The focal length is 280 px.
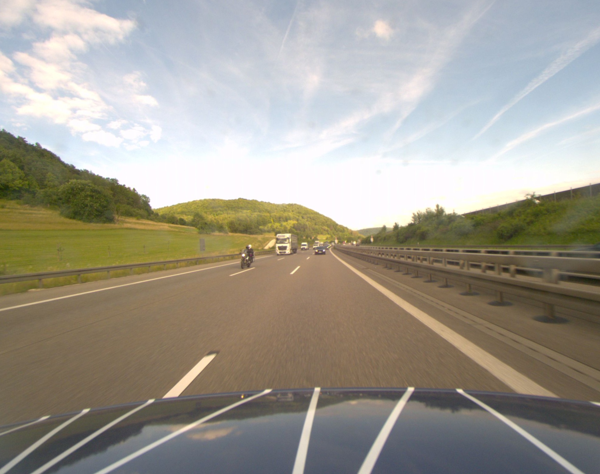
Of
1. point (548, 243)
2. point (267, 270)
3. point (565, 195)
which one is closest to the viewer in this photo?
point (267, 270)

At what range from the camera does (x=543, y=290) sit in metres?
7.57

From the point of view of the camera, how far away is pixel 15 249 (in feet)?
178

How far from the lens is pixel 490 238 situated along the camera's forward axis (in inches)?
1660

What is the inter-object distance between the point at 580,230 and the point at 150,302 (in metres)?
39.0

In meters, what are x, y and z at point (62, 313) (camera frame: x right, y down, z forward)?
(-6.63, 2.16, 8.18)

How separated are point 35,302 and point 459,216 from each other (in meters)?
72.9

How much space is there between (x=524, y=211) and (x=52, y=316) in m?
51.9

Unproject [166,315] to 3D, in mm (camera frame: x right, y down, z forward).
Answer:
(-3386, 2033, 7281)

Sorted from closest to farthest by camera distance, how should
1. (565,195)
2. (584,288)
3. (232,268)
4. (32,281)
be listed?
(584,288)
(32,281)
(232,268)
(565,195)

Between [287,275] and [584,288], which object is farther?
[287,275]

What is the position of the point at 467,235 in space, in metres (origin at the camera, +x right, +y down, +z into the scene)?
(31.77, -0.29, 50.16)

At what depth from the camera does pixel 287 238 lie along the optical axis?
5014 centimetres

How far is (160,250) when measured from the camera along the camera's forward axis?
72.6 meters

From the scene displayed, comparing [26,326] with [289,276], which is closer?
[26,326]

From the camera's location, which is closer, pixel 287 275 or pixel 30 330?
pixel 30 330

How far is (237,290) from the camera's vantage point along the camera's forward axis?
10.9 m

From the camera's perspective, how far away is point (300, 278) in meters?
14.0

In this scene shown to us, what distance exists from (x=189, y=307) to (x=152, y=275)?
41.4 ft

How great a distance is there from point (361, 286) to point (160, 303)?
22.9ft

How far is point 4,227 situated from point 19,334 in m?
94.5

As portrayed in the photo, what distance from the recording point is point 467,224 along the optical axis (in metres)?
50.1

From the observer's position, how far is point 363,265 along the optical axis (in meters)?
20.2
